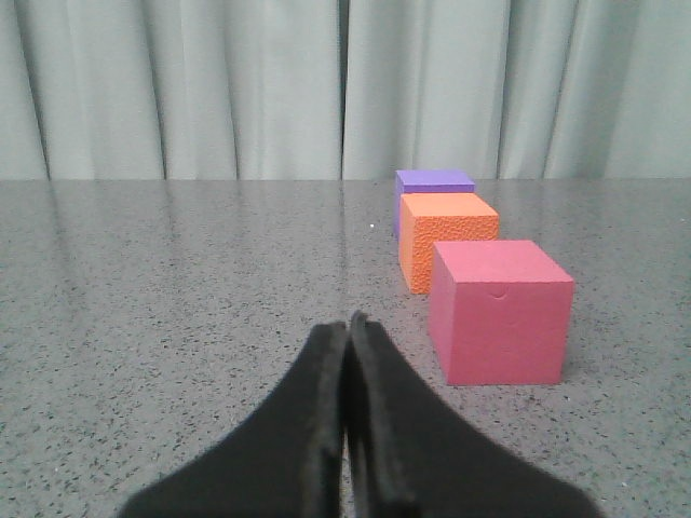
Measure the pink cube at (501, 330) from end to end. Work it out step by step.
True size ≈ 8.2 cm
Edge pixels: (501, 241), (501, 383)
Size in the image = 383 - 241 = 142 px
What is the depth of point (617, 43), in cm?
67.9
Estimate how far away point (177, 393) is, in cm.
28.0
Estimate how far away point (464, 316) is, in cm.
27.5
